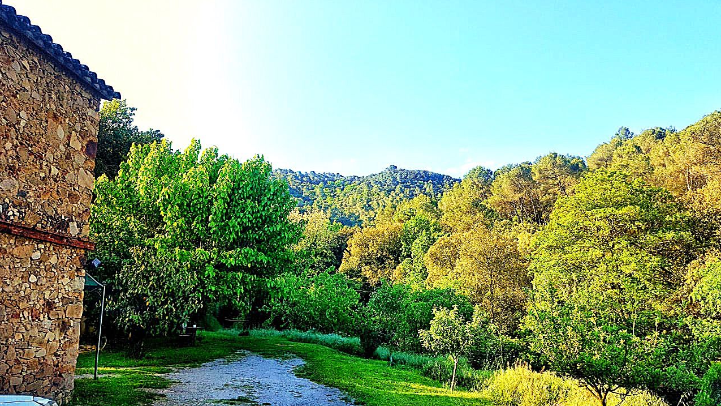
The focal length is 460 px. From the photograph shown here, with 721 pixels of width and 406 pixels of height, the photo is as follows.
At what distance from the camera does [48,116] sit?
634 centimetres

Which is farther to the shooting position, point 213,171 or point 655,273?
point 655,273

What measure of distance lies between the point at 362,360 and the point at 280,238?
16.0 feet

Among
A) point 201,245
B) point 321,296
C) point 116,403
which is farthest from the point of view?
point 321,296

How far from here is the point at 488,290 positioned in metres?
20.8

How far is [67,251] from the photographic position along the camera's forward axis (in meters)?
6.68

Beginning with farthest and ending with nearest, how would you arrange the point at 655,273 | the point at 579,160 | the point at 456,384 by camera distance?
the point at 579,160 → the point at 655,273 → the point at 456,384

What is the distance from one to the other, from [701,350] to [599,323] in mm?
4926

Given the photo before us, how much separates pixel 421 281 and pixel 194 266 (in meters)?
15.8

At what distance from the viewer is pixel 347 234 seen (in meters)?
43.1

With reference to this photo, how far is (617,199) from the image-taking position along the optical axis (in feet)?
68.9

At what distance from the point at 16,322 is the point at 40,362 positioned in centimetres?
73

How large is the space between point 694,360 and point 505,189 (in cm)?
2442

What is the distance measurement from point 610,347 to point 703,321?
30.2 ft

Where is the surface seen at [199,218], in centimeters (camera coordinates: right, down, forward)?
(-488, 46, 1396)

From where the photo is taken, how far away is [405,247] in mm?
38609

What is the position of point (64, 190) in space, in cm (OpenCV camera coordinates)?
(-426, -18, 661)

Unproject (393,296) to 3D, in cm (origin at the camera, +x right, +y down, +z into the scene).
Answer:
(131, 366, 1797)

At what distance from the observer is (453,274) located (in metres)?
22.3

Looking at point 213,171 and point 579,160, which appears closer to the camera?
point 213,171

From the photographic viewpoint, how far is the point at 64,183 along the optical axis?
663 cm

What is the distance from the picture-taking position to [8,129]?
225 inches

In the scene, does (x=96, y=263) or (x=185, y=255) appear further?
(x=185, y=255)
